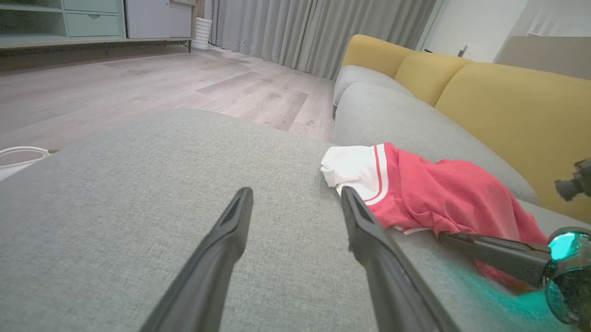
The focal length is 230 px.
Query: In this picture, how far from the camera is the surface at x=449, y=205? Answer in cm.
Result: 22.8cm
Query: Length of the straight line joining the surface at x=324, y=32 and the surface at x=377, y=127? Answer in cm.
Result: 304.4cm
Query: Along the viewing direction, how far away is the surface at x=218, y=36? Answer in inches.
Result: 128.9in
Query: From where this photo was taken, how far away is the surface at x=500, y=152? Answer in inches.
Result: 33.8in
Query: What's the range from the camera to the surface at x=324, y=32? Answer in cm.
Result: 309.9cm
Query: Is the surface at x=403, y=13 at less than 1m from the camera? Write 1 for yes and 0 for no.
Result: 0
